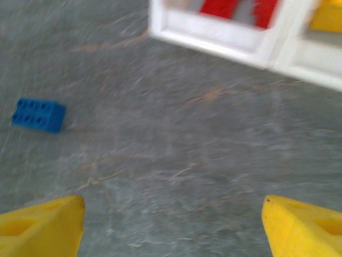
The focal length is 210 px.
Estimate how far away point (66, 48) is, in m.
0.268
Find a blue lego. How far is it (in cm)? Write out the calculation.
Pixel: (38, 114)
Opposite edges: (16, 109), (63, 118)
Size in pixels = sqrt((63 - 16)^2 + (118 - 109)^2) = 48 px
Physical size ≈ 5.1 cm
Depth = focal length * physical size / size in pixels = 210 * 5.1 / 48 = 22.3 cm
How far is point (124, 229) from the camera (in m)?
0.196
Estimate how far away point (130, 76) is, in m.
0.238
